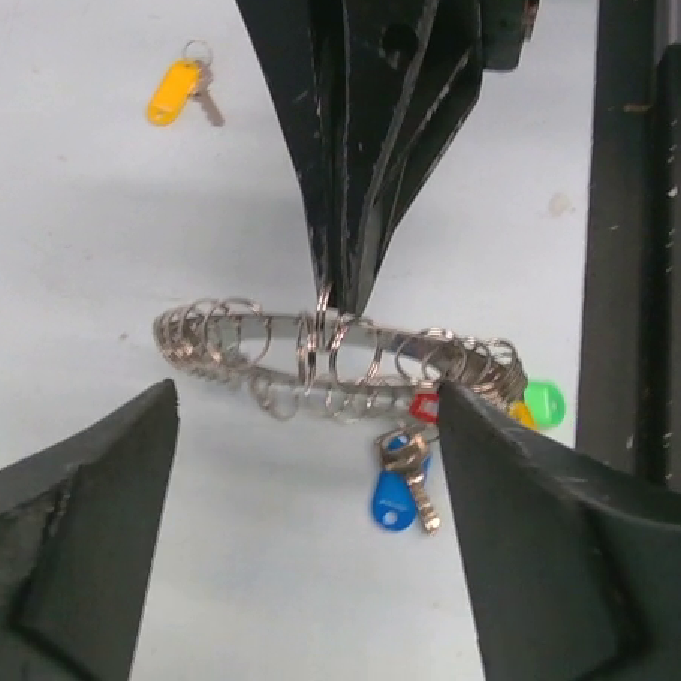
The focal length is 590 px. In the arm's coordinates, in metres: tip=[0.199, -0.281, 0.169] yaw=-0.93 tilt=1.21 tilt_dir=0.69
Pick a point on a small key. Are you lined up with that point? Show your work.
Small key: at (404, 460)
Going straight down, the gripper lands at: (351, 460)
Offset right in the picture ~ 0.027 m
Offset up in the picture ~ 0.000 m
Picture right, in the arm's axes = (cos(yaw), sin(yaw)) = (cos(-0.93), sin(-0.93)) = (0.598, -0.802)
Picture up, in the arm's axes = (-sin(yaw), cos(yaw)) = (0.802, 0.598)
Move = offset right * picture right + offset up * picture up = 0.027 * (0.598, -0.802) + 0.000 * (0.802, 0.598) = (0.016, -0.022) m
Target = tip + move = (0.199, -0.281) + (0.016, -0.022) = (0.215, -0.303) m
Length of the move = sqrt(0.016**2 + (-0.022)**2) = 0.027 m
Lined up (within 0.02 m)? 0.027 >= 0.02, so no
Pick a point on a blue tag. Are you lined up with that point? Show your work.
Blue tag: at (394, 509)
Going straight down, the gripper lands at: (351, 460)
Offset right in the picture ~ 0.021 m
Offset up in the picture ~ -0.024 m
Picture right, in the arm's axes = (cos(yaw), sin(yaw)) = (cos(-0.93), sin(-0.93)) = (0.598, -0.802)
Picture up, in the arm's axes = (-sin(yaw), cos(yaw)) = (0.802, 0.598)
Move = offset right * picture right + offset up * picture up = 0.021 * (0.598, -0.802) + (-0.024) * (0.802, 0.598) = (-0.007, -0.031) m
Target = tip + move = (0.199, -0.281) + (-0.007, -0.031) = (0.192, -0.312) m
Length of the move = sqrt((-0.007)**2 + (-0.031)**2) = 0.032 m
Lined up (within 0.02 m)? 0.032 >= 0.02, so no
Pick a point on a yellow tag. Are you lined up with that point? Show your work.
Yellow tag: at (181, 81)
Going straight down, the gripper lands at: (351, 460)
Offset right in the picture ~ -0.102 m
Offset up in the picture ~ 0.241 m
Picture right, in the arm's axes = (cos(yaw), sin(yaw)) = (cos(-0.93), sin(-0.93)) = (0.598, -0.802)
Picture up, in the arm's axes = (-sin(yaw), cos(yaw)) = (0.802, 0.598)
Move = offset right * picture right + offset up * picture up = -0.102 * (0.598, -0.802) + 0.241 * (0.802, 0.598) = (0.132, 0.226) m
Target = tip + move = (0.199, -0.281) + (0.132, 0.226) = (0.331, -0.055) m
Length of the move = sqrt(0.132**2 + 0.226**2) = 0.262 m
Lined up (within 0.02 m)? 0.262 >= 0.02, so no
